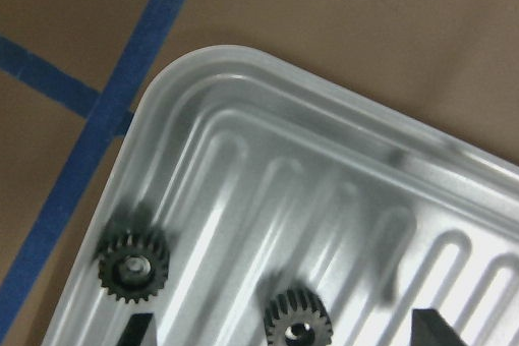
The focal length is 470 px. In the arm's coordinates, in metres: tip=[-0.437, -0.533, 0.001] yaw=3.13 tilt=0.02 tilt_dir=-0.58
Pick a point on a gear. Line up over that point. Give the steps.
Gear: at (297, 321)
Going straight down, the gripper lands at: (281, 326)
Offset right in the picture ≈ 0.004 m
Offset up in the picture ≈ 0.007 m
Picture right, in the arm's axes = (cos(yaw), sin(yaw)) = (cos(3.13), sin(3.13)) = (-1.000, 0.012)
Picture up, in the arm's axes = (-sin(yaw), cos(yaw)) = (-0.012, -1.000)
Move = offset right × picture right + offset up × picture up = 0.004 × (-1.000, 0.012) + 0.007 × (-0.012, -1.000) = (-0.004, -0.007) m
Goal = tip + move = (-0.437, -0.533) + (-0.004, -0.007) = (-0.441, -0.540) m
Distance to move = √((-0.004)² + (-0.007)²) = 0.008 m
Lined up to begin with (within 0.02 m)? 0.008 < 0.02, so yes
